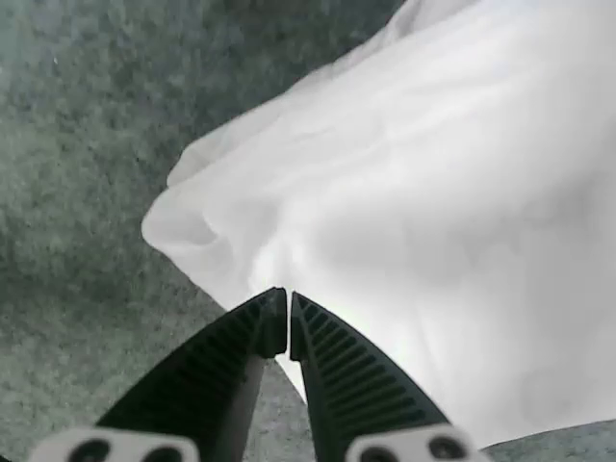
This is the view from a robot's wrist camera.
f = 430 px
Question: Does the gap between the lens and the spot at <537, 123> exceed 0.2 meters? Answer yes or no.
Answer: no

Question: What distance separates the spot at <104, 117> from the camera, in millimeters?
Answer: 145 millimeters

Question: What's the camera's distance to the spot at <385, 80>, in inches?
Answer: 5.3 inches

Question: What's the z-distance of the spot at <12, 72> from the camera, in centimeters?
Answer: 13.9 centimeters

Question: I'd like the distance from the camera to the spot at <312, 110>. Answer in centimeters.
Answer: 14.0 centimeters

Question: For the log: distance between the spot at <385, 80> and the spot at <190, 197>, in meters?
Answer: 0.078 meters

